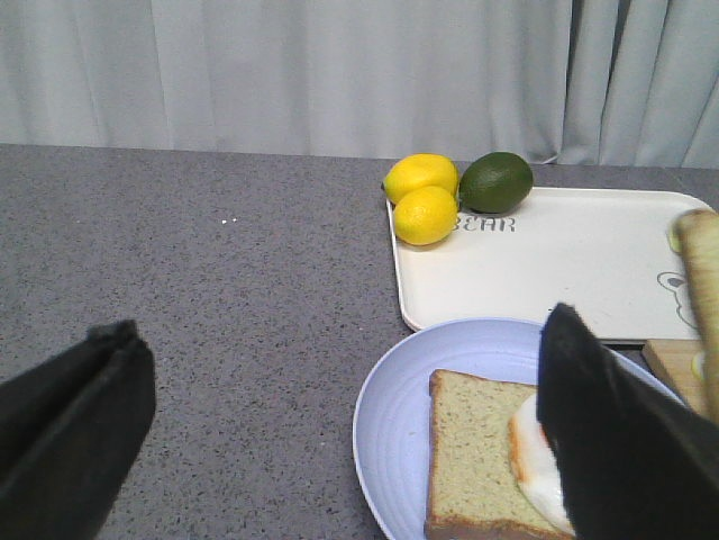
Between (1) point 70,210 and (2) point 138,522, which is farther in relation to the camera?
(1) point 70,210

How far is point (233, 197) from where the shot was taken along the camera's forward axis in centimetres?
64.0

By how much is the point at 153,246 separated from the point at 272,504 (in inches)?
12.10

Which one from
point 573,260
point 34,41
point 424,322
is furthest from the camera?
point 34,41

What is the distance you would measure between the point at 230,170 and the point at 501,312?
0.39m

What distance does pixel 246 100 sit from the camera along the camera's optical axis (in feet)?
2.30

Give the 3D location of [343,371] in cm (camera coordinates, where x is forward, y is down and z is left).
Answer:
(42.0, 9.6, 1.3)

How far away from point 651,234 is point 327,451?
45.1cm

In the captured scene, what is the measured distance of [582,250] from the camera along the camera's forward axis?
58.2 cm

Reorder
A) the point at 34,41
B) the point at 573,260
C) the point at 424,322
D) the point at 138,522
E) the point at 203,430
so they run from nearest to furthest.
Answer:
the point at 138,522
the point at 203,430
the point at 424,322
the point at 573,260
the point at 34,41

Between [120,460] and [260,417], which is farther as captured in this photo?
[260,417]

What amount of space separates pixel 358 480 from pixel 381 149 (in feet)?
1.62

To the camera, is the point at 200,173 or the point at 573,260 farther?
the point at 200,173

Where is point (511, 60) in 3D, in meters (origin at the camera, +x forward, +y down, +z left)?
(0.687, -0.229, -0.188)

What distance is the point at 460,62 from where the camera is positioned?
0.69 metres

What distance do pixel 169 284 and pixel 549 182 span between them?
0.49 meters

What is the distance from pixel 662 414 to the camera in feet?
0.24

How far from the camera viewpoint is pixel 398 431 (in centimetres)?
36.9

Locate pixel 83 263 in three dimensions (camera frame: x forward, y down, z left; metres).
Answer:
(0.519, 0.017, 0.259)

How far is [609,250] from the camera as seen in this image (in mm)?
584

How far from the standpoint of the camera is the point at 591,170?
75.5 cm

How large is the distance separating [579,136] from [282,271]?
457 mm

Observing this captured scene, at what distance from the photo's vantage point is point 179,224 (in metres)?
0.59
